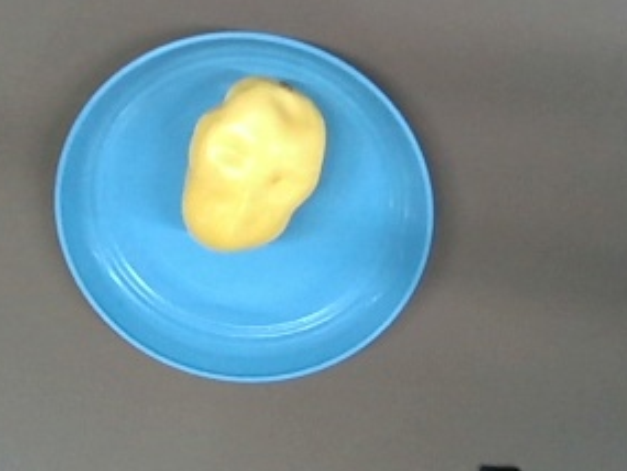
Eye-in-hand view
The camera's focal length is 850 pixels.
<question>Give me the depth of the point at 309,150. I need it in centimetres. Use a full sentence.</question>
<answer>The estimated depth of the point at 309,150 from the camera is 41.5 cm.</answer>
<question>Please compare the point at 128,454 and the point at 515,67 and say which is nearer to the camera. Use a full sentence.</question>
<answer>Depth-wise, of the point at 128,454 and the point at 515,67, the nearer is the point at 515,67.</answer>
<question>distance camera the point at 535,155
I need it in centimetres. Use a full sentence.</question>
<answer>The z-distance from the camera to the point at 535,155 is 45.9 cm.</answer>
<question>So how far away from us is the point at 216,346 in this picture? I need it in centimetres. Use a full sentence.</question>
<answer>Measured from the camera, the point at 216,346 is 49.9 cm away.</answer>
<question>depth of the point at 502,108
I need it in centimetres. Use a full sentence.</question>
<answer>From where the picture was taken, the point at 502,108 is about 44.9 cm away.</answer>
<question>how far apart the point at 322,177 and the point at 216,346
I need it in centimetres. Use a full sentence.</question>
<answer>Measured in 3D, the distance from the point at 322,177 to the point at 216,346 is 12.0 cm.</answer>
<question>What is the distance between the point at 128,454 and the point at 309,150, measured point to point? I need it in centimetres. Use a full sentence.</question>
<answer>Measured in 3D, the distance from the point at 128,454 to the point at 309,150 is 25.0 cm.</answer>
<question>Estimate how far the point at 515,67 lies from the point at 502,108 in the physical scene. I need it in centimetres. Use a full sentence.</question>
<answer>Going straight from the point at 502,108 to the point at 515,67 covers 2.3 cm.</answer>
